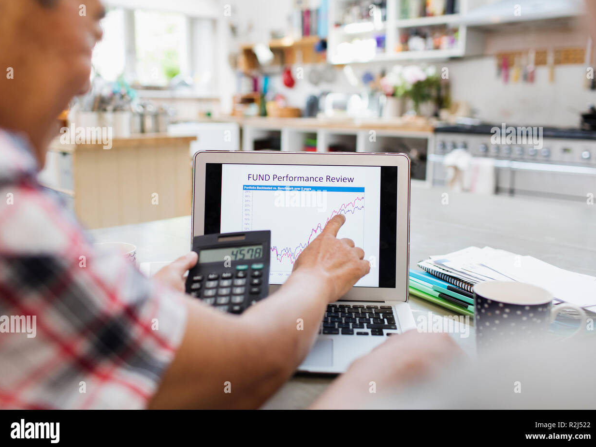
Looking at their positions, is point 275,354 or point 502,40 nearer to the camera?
point 275,354

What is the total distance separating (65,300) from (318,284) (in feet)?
1.09

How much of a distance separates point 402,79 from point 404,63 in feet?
1.23

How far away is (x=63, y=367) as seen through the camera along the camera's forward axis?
0.38 m

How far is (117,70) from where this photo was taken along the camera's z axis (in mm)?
5407

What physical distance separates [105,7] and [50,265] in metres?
0.28

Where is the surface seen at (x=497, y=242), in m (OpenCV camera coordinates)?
(0.47, 0.04, 1.24)

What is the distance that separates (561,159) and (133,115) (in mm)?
2483

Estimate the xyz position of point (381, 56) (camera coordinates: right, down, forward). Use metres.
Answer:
(0.70, -1.40, 4.47)

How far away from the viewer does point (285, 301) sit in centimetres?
57

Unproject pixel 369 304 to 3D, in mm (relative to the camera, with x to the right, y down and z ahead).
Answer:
(113, 128, 842)

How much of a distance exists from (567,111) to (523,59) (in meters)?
0.52

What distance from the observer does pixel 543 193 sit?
3.26m

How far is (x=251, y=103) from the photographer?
5959mm

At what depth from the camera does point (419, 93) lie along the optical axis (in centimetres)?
420

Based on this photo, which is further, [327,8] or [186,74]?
[186,74]

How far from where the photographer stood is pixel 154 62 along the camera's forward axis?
5.70 metres

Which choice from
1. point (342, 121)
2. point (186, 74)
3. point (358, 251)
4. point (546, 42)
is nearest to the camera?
point (358, 251)

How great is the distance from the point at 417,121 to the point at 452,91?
61cm

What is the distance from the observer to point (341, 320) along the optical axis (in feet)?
2.51

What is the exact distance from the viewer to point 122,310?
0.39 meters

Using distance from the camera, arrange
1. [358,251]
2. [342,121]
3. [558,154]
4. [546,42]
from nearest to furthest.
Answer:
[358,251] < [558,154] < [546,42] < [342,121]

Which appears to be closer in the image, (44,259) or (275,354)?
(44,259)
